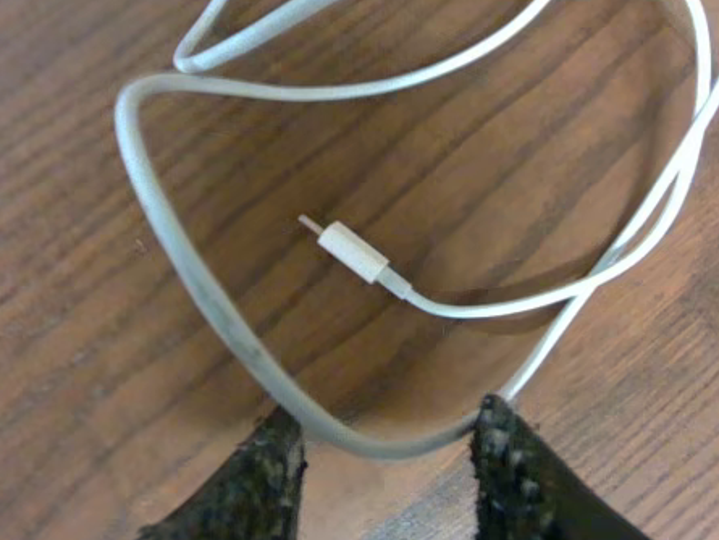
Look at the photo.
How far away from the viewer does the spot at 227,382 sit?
128 millimetres
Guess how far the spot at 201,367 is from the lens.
129 millimetres
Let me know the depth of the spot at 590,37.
139 millimetres
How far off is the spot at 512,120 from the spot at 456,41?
27 millimetres
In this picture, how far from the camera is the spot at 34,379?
129 millimetres
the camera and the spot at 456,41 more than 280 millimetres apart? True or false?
False
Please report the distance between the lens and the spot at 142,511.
125 millimetres
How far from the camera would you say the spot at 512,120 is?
136 millimetres
